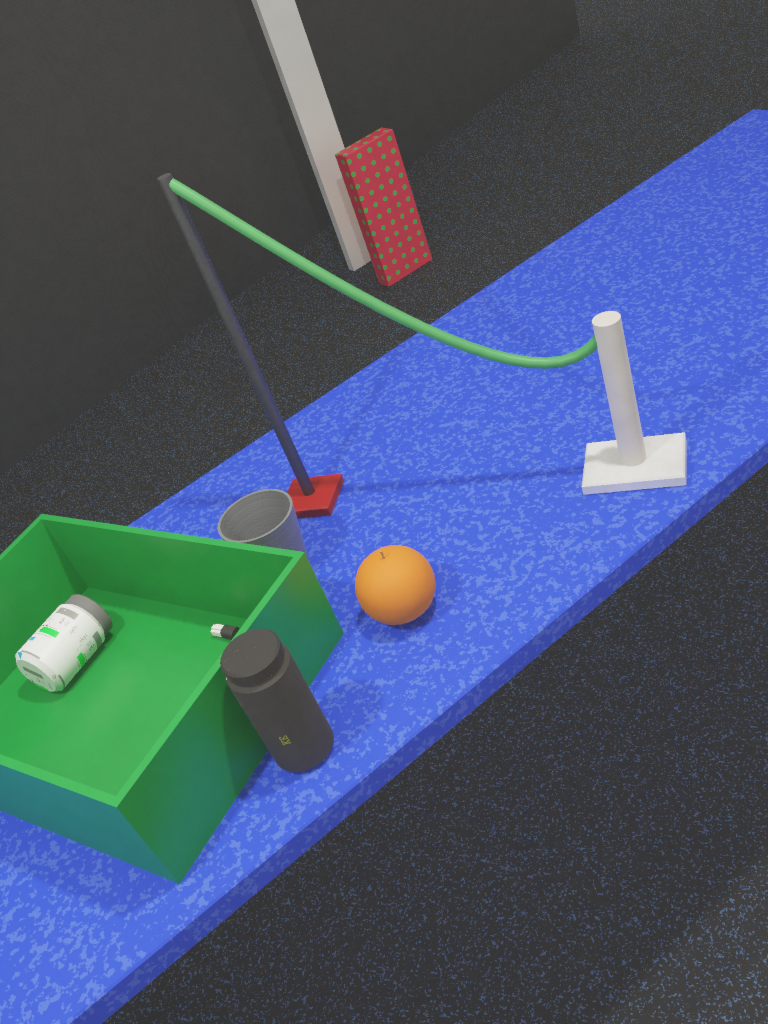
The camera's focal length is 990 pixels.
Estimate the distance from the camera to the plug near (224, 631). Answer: 1084 mm.
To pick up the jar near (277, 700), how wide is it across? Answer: 58 mm.
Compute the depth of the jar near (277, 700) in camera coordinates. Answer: 857 mm.
